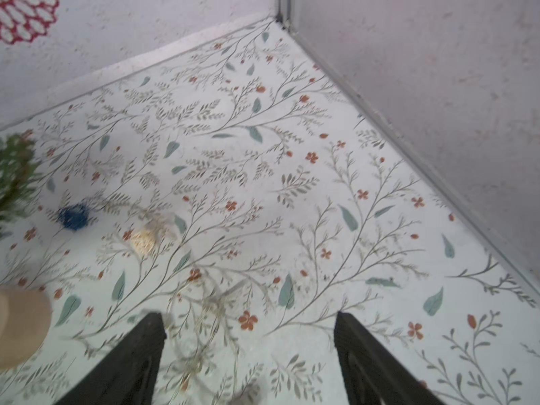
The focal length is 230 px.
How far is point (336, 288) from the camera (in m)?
0.245
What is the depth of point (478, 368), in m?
0.206
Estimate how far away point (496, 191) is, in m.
0.279
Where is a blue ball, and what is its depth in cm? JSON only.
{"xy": [73, 214], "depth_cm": 29.9}
